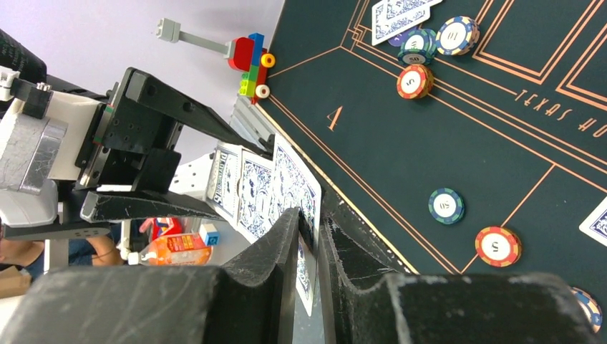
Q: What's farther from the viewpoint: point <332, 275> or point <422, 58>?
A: Point <422, 58>.
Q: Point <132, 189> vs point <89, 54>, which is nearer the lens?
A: Point <132, 189>.
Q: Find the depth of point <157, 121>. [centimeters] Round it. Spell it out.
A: Twenty-six centimetres.
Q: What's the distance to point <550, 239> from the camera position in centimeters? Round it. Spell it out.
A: Twenty-nine centimetres.
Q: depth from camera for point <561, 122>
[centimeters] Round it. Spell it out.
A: Twenty-eight centimetres.
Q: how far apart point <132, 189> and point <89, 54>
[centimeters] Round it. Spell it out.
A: Forty-five centimetres.
